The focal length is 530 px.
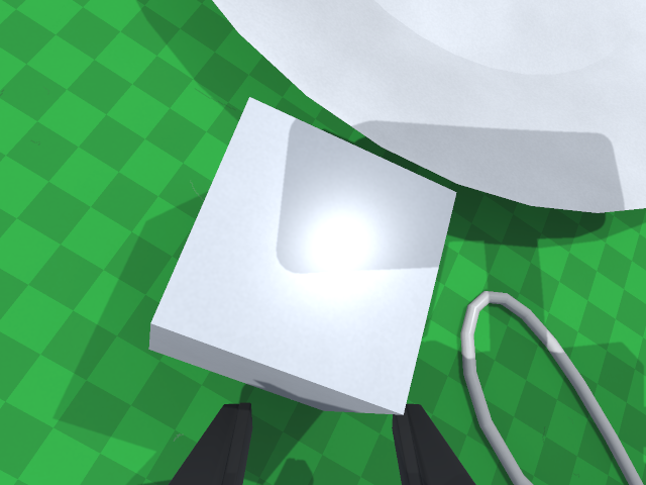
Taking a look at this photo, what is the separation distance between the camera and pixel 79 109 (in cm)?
13.3

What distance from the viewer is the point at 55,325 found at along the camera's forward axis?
11.8 cm

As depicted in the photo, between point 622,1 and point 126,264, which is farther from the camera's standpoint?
point 622,1

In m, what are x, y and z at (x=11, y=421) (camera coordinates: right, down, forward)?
(-0.064, 0.037, 0.111)

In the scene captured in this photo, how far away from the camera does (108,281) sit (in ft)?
0.407

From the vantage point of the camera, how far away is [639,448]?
15.6 centimetres

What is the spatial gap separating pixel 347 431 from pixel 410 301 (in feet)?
0.166

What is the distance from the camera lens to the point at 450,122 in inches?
5.87

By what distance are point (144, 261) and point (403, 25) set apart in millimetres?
106

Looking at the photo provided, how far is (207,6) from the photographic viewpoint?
15.2 centimetres

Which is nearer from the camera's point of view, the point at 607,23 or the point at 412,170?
the point at 412,170

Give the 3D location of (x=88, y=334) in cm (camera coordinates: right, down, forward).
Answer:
(-5.2, 2.1, 12.0)

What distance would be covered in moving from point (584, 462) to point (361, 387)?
9.7 centimetres

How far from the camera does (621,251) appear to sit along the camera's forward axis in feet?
0.573

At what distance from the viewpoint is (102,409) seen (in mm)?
116

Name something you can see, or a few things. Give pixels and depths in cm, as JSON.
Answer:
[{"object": "cube", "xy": [307, 269], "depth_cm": 9.2}]

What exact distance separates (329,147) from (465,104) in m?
0.073

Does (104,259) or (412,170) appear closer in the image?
(104,259)
